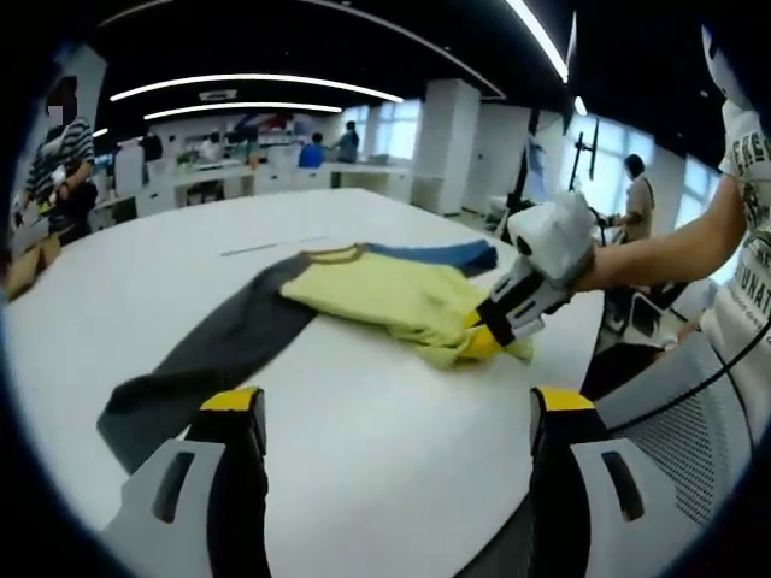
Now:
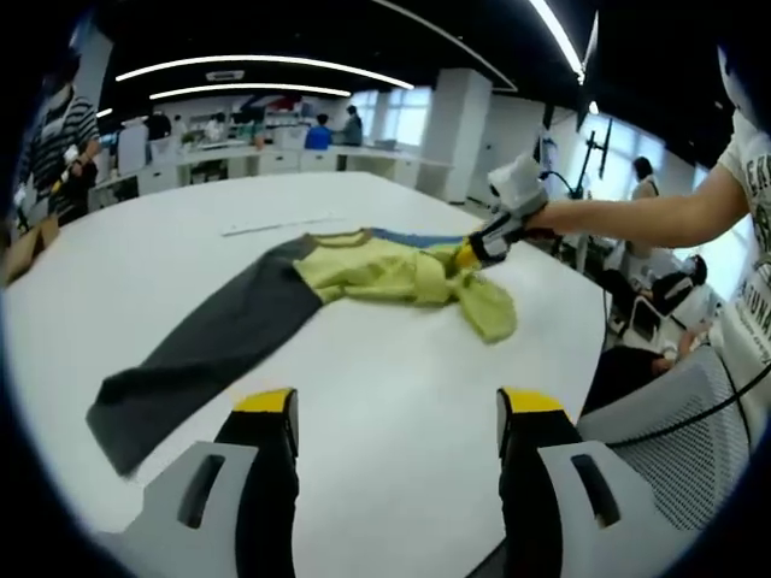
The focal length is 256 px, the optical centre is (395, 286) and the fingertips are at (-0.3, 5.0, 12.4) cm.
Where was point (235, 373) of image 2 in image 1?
[236, 380]
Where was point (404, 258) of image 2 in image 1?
[397, 272]
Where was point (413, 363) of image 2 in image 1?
[408, 371]
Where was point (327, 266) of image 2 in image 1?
[321, 282]
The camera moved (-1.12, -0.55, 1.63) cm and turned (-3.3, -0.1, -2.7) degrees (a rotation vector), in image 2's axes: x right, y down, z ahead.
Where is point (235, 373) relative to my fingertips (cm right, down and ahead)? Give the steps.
In image 1: (236, 380)
Lens distortion: too large to triangulate
Estimated depth ≈ 19.0 cm
Right of the camera ≈ -14.6 cm
Down from the camera ≈ 8.0 cm
Offset = (right, down, depth) − fingertips = (-14.6, 8.0, 19.0) − (-0.3, 5.0, 12.4) = (-14.3, 3.0, 6.6) cm
Would closing now pinch that exact spot? no
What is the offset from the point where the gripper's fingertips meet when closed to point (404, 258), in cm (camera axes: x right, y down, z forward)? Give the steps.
In image 1: (397, 272)
Lens distortion: small
With the camera's turn undone = (397, 272) rotated by (3.3, 0.1, 2.7) degrees = (398, 257)
Shift in x = 398 − 404 = -6 px, too small to triangulate
Estimated depth ≈ 35.8 cm
Right of the camera = (x − centre x) × depth ÷ focal length = (404 − 395) × 35.8 ÷ 256 = 1.3 cm
Down from the camera = (y − centre y) × depth ÷ focal length = (258 − 286) × 35.8 ÷ 256 = -3.9 cm
Offset = (right, down, depth) − fingertips = (1.3, -3.9, 35.8) − (-0.3, 5.0, 12.4) = (1.6, -8.9, 23.4) cm
Would closing now pinch that exact spot? no
